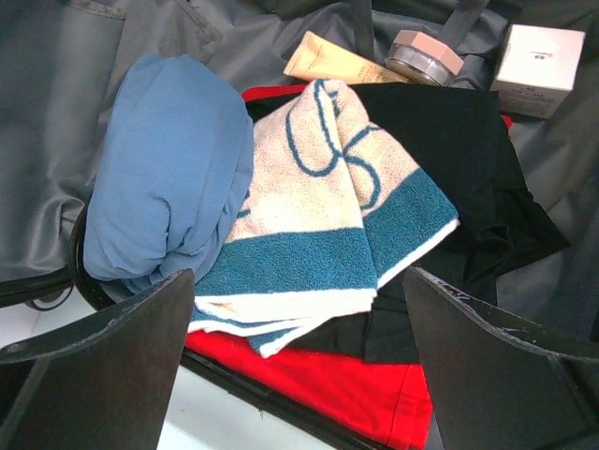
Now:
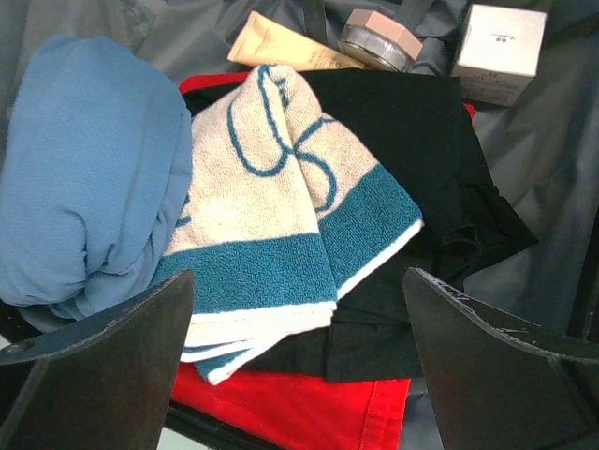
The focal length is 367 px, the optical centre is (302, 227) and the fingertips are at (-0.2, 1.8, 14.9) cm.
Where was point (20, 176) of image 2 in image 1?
[119, 169]
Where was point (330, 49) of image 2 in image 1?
[377, 65]
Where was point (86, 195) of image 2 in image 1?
[172, 185]
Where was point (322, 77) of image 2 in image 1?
[370, 90]
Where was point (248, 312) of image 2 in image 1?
[298, 294]
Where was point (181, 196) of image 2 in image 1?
[242, 191]
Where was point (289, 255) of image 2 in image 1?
[336, 246]
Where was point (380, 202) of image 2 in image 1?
[420, 202]
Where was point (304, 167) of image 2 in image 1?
[352, 169]
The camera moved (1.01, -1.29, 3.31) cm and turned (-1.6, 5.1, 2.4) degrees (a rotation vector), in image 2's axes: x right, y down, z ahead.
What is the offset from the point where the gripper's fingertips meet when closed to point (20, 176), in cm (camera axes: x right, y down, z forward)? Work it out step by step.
In image 1: (119, 169)
Lens distortion: small
With the camera's turn undone = (119, 169) rotated by (1.6, -5.1, -2.4) degrees = (73, 164)
Shift in x = 73 - 20 = 53 px
Pixels from centre = 73 - 302 = -229 px
Depth = (focal length · move right - pixels from centre · move ahead) / shift = (367 · 1.01 - (-229) · 3.31) / 53 = (370.67 - (-757.99)) / 53 = 1128.66 / 53 = 21.3 cm
Right of the camera ≈ -16.6 cm
Down from the camera ≈ -3.0 cm
Offset = (right, down, depth) - fingertips = (-16.6, -3.0, 21.3) - (-0.2, 1.8, 14.9) = (-16.4, -4.8, 6.4) cm
Would the fingertips close on that exact spot? no
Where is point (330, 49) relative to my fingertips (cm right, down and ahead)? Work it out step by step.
In image 1: (377, 65)
Lens distortion: small
With the camera's turn undone = (377, 65) rotated by (1.6, -5.1, -2.4) degrees = (337, 53)
Shift in x = 337 - 330 = 7 px, too small to triangulate
Estimated depth ≈ 32.5 cm
Right of the camera = (x - centre x) · depth / focal length = (330 - 302) · 32.5 / 367 = 2.5 cm
Down from the camera = (y - centre y) · depth / focal length = (49 - 227) · 32.5 / 367 = -15.8 cm
Offset = (right, down, depth) - fingertips = (2.5, -15.8, 32.5) - (-0.2, 1.8, 14.9) = (2.7, -17.6, 17.6) cm
Would the fingertips close on that exact spot? no
